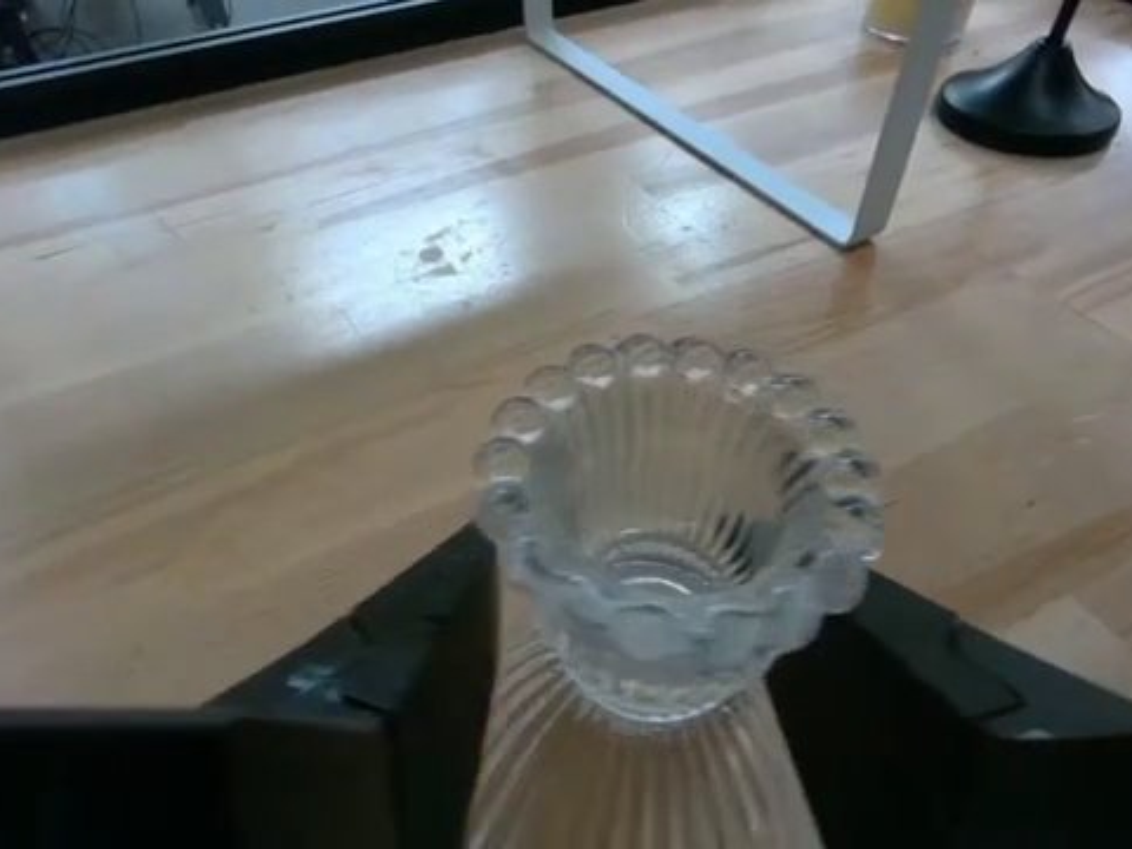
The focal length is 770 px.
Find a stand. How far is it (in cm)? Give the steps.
Position in the image: (1024, 107)
Opposite edges: (1008, 59), (1070, 154)
Span in the image = √((1070 - 1008)² + (154 - 59)²) = 113 px
Real span ≈ 4.9 cm
Distance from the camera = focal length · real span / span in the image = 770 · 4.9 / 113 = 33.4 cm
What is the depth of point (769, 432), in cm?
8.4
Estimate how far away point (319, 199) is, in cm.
29.6
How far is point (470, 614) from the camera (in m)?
0.082
